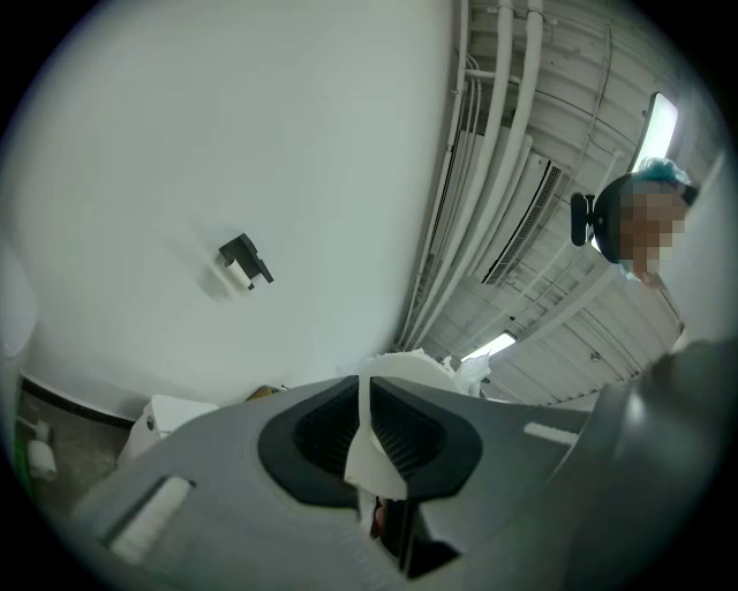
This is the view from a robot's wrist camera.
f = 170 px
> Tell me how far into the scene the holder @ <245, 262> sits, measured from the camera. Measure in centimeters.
58.1
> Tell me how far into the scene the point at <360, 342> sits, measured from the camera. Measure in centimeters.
227.1
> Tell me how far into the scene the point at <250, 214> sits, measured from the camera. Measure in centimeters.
51.0
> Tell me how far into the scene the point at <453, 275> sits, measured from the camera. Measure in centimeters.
189.7
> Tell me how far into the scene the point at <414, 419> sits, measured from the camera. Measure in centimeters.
6.9
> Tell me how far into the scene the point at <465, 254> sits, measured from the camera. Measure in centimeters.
162.3
